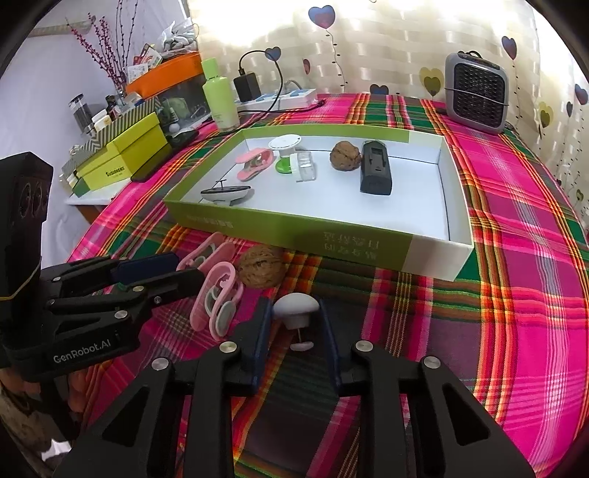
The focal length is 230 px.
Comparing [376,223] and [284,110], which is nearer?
[376,223]

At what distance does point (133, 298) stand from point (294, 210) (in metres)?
0.138

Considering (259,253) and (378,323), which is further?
(259,253)

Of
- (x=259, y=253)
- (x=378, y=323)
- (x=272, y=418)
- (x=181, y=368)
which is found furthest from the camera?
(x=259, y=253)

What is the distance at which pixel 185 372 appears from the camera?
0.064 meters

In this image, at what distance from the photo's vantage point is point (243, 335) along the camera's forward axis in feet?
0.285

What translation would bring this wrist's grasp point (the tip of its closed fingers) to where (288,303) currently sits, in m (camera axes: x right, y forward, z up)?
(-0.003, -0.017, 0.008)

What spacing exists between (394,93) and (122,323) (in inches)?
23.52

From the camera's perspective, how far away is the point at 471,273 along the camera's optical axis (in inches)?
4.55

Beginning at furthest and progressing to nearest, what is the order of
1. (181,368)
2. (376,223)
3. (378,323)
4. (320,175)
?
(320,175)
(376,223)
(378,323)
(181,368)

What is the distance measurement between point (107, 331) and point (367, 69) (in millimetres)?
599

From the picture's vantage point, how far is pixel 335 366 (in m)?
0.071

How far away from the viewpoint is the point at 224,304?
0.419 feet

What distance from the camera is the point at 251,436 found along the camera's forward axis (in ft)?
0.283

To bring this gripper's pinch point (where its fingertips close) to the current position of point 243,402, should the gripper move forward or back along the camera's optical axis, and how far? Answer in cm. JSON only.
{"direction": "back", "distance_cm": 2.9}

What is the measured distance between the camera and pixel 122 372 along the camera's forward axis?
0.118 metres

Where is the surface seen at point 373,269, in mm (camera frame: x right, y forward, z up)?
(51, 136, -14)

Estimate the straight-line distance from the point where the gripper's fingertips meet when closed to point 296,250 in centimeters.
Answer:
4.5

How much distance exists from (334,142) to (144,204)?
10.48 inches

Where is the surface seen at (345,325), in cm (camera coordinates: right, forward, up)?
(2.2, 9.0, -3.3)

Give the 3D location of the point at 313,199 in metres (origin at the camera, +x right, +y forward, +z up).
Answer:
(0.017, 0.192, 0.041)

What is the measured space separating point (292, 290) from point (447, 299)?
9.8cm

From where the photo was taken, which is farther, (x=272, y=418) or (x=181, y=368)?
(x=272, y=418)

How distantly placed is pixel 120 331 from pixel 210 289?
0.069m

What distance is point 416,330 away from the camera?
106 millimetres

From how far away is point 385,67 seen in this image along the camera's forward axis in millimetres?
362

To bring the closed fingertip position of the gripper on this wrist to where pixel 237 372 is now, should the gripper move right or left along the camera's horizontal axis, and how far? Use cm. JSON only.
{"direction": "left", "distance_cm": 2.0}
